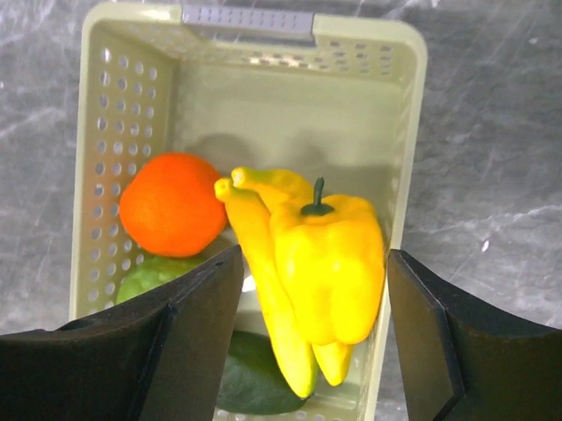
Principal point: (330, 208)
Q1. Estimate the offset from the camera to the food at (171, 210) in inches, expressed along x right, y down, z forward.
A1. (-4.2, 0.1, 10.0)

